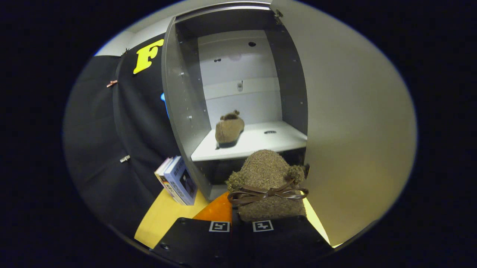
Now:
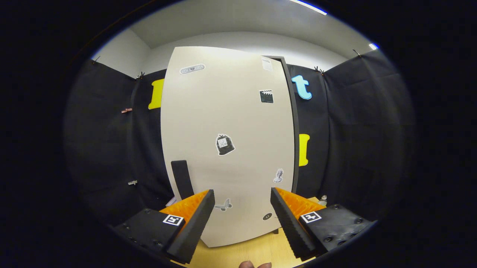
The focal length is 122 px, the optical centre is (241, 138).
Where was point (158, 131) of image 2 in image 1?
[145, 93]
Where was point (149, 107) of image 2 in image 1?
[135, 72]
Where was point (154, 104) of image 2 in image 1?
[139, 68]
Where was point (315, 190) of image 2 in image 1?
hidden
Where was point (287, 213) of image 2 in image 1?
on the gripper
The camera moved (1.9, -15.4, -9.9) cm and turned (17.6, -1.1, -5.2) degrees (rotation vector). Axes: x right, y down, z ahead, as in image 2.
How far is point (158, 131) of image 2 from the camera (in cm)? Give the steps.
In image 1: (145, 93)
Lens distortion: too large to triangulate
Depth by eye ≈ 77.6 cm
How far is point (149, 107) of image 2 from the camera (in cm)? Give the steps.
In image 1: (135, 72)
Lens distortion: too large to triangulate
Depth by eye ≈ 74.3 cm
